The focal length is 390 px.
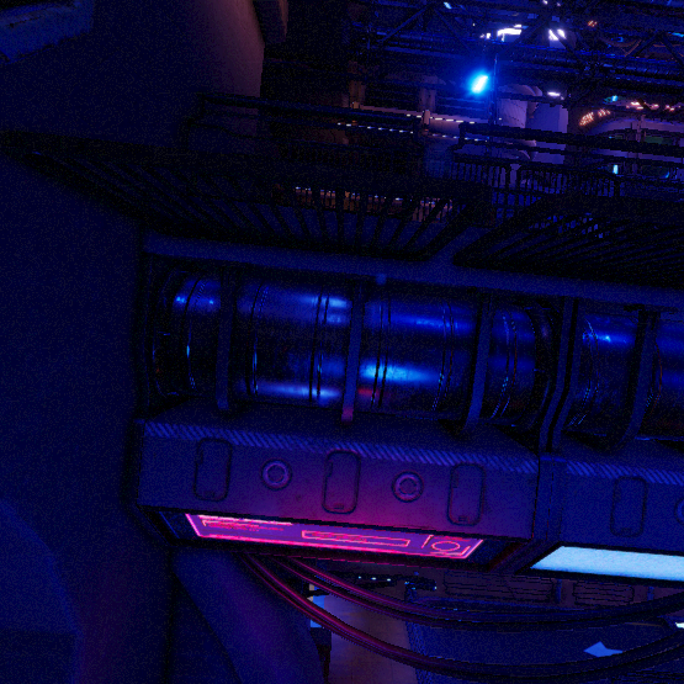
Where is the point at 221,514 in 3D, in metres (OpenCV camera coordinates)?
(-1.41, 2.02, 4.76)

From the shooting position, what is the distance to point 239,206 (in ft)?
14.5

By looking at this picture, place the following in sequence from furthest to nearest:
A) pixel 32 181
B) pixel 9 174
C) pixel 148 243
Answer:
pixel 148 243, pixel 32 181, pixel 9 174

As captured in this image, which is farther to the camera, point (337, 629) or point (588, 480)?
point (337, 629)

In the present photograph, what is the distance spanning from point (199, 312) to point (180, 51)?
10.6 ft

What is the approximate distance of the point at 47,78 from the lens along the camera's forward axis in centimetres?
291

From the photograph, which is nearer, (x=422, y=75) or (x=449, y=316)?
(x=449, y=316)

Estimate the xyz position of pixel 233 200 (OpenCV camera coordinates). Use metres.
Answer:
(-1.25, -1.65, 4.58)

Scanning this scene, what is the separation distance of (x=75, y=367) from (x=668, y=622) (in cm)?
2513

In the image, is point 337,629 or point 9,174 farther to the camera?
point 337,629

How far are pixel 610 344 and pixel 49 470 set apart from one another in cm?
609

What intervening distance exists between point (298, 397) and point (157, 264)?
7.81 ft

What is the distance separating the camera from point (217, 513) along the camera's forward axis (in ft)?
15.6

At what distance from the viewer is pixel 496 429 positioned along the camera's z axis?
5912 mm

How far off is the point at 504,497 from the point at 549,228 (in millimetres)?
3336

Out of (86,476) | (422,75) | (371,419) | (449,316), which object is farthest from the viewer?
(422,75)

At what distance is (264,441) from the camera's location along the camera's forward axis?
15.4 feet

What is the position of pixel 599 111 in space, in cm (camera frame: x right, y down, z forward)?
(2665, -2381, 3902)

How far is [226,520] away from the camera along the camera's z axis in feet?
16.9

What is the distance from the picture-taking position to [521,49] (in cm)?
1641

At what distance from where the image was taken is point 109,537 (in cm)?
450

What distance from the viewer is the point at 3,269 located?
2751mm

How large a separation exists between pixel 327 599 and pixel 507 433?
50.6ft
